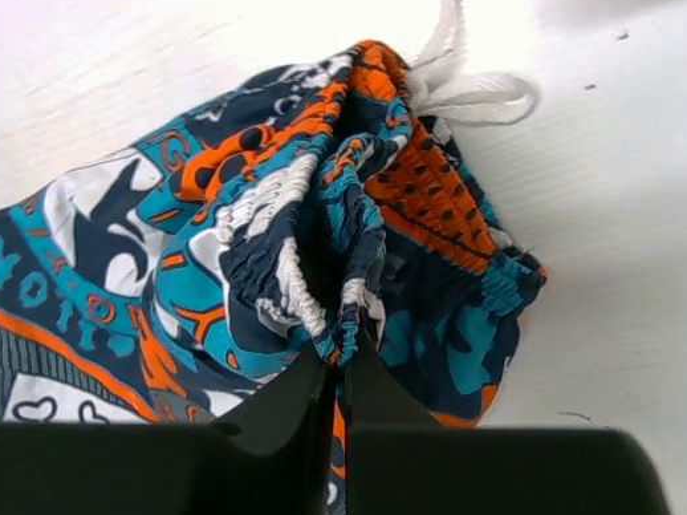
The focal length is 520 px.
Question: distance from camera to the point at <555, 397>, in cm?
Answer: 26.0 cm.

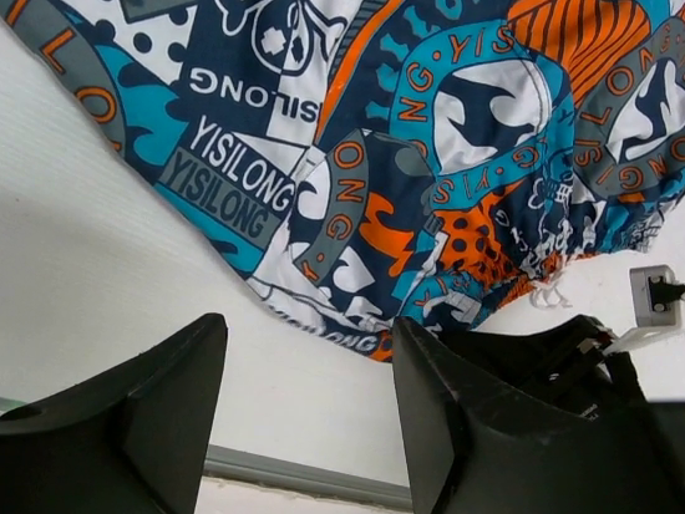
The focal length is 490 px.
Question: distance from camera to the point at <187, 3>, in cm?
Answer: 25.6 cm.

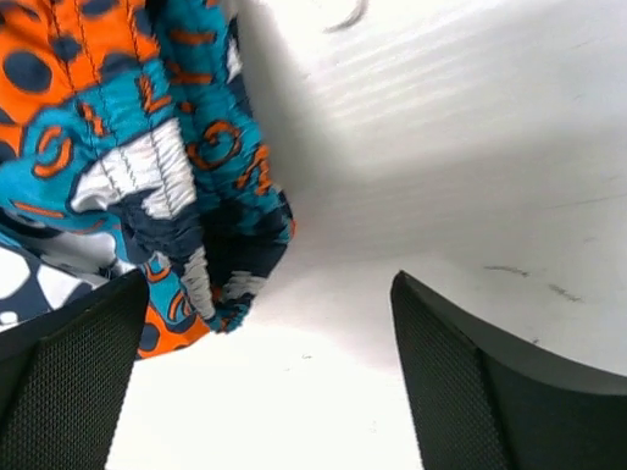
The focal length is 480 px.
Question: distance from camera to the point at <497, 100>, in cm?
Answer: 14.8 cm.

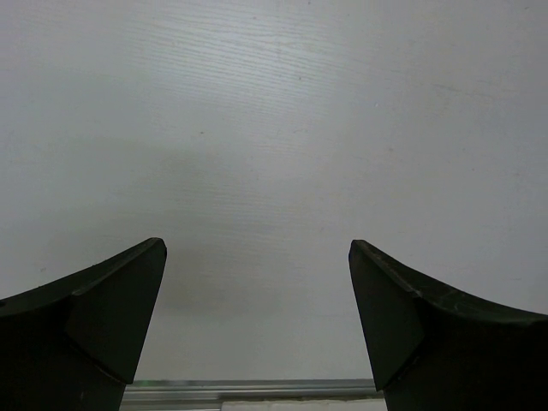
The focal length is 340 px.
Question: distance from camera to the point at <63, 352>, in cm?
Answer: 7.9 cm.

